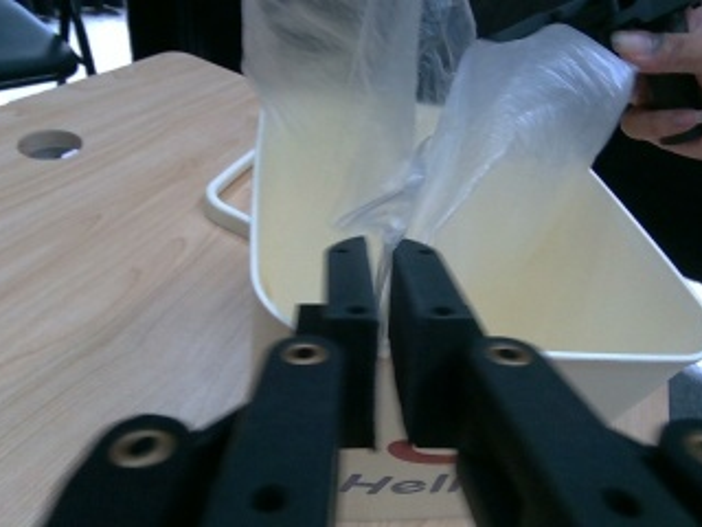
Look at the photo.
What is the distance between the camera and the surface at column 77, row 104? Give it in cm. 45.5cm
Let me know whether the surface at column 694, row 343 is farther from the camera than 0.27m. No
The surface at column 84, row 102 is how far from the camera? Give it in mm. 460mm
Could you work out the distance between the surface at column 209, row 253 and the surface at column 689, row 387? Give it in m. 1.246m
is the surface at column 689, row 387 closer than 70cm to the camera No
